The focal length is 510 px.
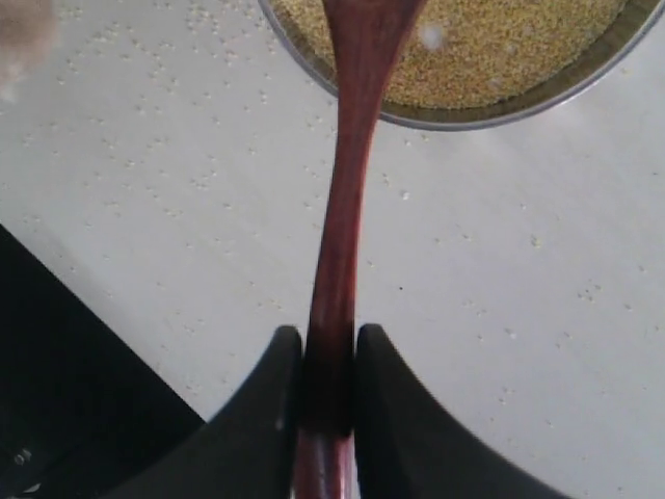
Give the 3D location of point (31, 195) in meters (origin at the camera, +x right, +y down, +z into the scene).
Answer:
(-0.167, -0.019, 0.289)

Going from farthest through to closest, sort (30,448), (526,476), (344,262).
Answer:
1. (30,448)
2. (344,262)
3. (526,476)

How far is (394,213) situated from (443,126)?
0.08 m

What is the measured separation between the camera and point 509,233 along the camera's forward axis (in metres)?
0.24

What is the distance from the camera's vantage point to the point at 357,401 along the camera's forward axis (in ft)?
0.34

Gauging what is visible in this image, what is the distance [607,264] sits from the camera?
0.773ft

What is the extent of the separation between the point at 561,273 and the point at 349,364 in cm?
16.9

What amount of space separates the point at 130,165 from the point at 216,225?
2.16 inches

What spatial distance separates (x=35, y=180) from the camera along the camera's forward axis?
0.936ft

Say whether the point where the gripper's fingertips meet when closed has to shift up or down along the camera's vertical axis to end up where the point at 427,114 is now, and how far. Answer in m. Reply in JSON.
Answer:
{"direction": "up", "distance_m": 0.073}

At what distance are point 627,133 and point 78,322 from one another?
0.30 meters

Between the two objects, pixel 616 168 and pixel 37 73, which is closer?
pixel 616 168

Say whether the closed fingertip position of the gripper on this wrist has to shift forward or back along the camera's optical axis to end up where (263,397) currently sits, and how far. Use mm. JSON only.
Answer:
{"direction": "back", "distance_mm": 35}

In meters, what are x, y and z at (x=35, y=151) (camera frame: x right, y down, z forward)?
(-0.159, -0.043, 0.280)

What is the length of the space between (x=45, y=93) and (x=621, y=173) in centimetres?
28.2

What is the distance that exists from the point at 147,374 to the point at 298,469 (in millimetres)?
232

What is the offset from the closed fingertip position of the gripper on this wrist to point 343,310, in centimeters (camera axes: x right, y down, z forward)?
(0.3, -1.5, -1.3)

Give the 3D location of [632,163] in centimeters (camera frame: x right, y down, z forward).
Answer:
(12.9, -2.8, 22.2)

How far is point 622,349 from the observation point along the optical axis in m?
0.24

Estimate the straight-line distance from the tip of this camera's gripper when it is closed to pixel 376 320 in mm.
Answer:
150

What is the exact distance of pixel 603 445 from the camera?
0.26 meters

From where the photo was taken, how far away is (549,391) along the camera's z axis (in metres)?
0.26

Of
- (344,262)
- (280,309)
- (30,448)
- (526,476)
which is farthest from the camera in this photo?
(30,448)

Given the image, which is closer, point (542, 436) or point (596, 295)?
point (596, 295)

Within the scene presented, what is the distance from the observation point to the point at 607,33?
0.17m

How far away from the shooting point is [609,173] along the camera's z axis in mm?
224
